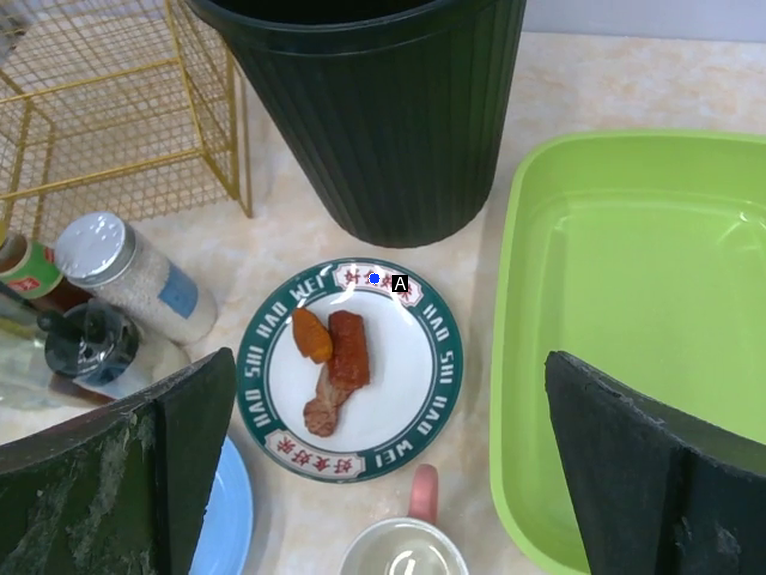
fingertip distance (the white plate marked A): 34.0 cm.
